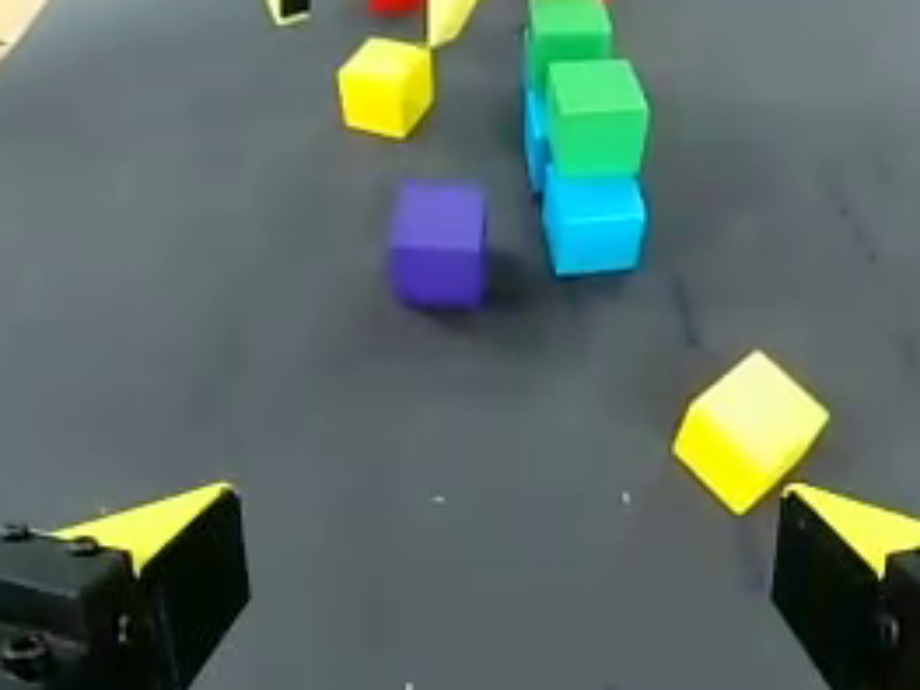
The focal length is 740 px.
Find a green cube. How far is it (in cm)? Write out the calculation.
Location: (596, 103)
Opposite edges: (598, 61), (598, 173)
Span in the image = 173 - 61 = 112 px
Actual span ≈ 4.0 cm
Depth = focal length * actual span / span in the image = 740 * 4.0 / 112 = 26.4 cm
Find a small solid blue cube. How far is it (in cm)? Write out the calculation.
Location: (596, 211)
Opposite edges: (543, 222), (645, 222)
Span in the image = 645 - 543 = 102 px
Actual span ≈ 3.5 cm
Depth = focal length * actual span / span in the image = 740 * 3.5 / 102 = 25.4 cm
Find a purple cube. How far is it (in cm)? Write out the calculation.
Location: (439, 229)
Opposite edges: (439, 183), (439, 306)
Span in the image = 306 - 183 = 123 px
Actual span ≈ 4.2 cm
Depth = focal length * actual span / span in the image = 740 * 4.2 / 123 = 25.3 cm
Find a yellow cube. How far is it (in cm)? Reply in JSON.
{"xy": [743, 436], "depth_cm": 19.0}
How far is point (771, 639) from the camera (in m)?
0.18
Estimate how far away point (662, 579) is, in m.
0.19
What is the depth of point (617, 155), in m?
0.25
